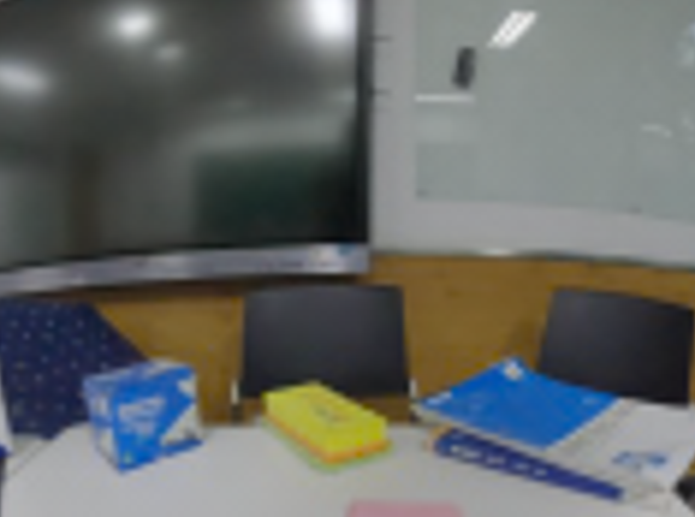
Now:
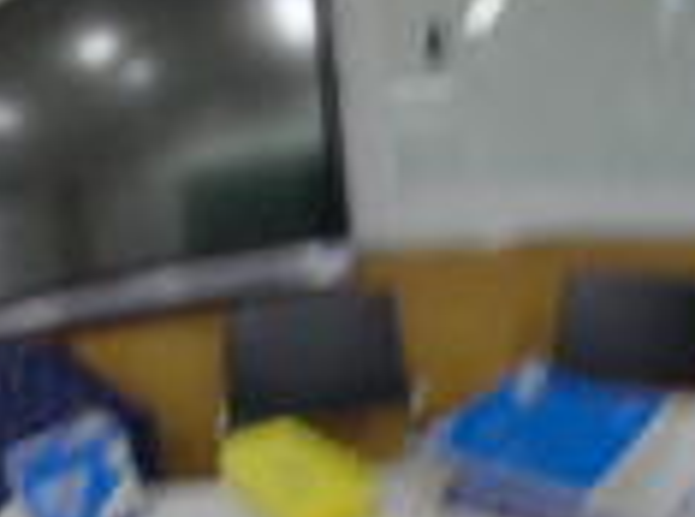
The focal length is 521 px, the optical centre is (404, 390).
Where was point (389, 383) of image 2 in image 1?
[392, 371]
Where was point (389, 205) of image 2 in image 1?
[405, 209]
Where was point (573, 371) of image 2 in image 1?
[555, 376]
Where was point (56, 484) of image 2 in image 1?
[135, 406]
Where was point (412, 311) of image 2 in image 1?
[416, 309]
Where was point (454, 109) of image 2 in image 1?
[473, 129]
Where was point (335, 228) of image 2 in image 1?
[351, 231]
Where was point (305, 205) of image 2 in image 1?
[320, 204]
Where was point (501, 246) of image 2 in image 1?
[503, 258]
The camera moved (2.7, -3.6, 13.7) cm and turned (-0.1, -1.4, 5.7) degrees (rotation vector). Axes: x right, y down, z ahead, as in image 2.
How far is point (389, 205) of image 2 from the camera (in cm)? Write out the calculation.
In image 1: (405, 209)
Lens distortion: too large to triangulate
Depth by eye ≈ 137.5 cm
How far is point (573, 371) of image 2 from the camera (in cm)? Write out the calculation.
In image 1: (555, 376)
Lens distortion: small
With the camera's turn undone = (555, 376) rotated by (0.1, 1.4, -5.7) degrees = (567, 359)
Disparity in y = 359 − 371 = -12 px
Pixels from centre = 359 − 390 = -31 px
Depth = (focal length × move down − pixels from centre × move ahead) ÷ disparity = (521 × (-3.6) − (-31) × 13.7) ÷ (-12) = (-1875.6 − (-424.7)) ÷ (-12) = -1450.9 ÷ (-12) = 120.9 cm
